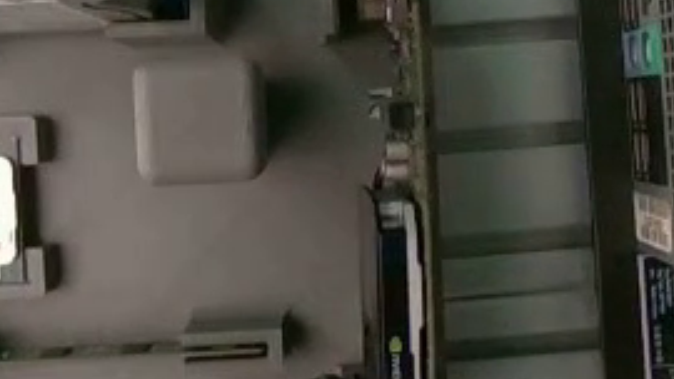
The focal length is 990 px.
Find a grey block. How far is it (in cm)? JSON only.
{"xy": [198, 105], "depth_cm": 22.3}
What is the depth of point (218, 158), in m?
0.223
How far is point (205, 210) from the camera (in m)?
0.364
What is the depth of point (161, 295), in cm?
36.3
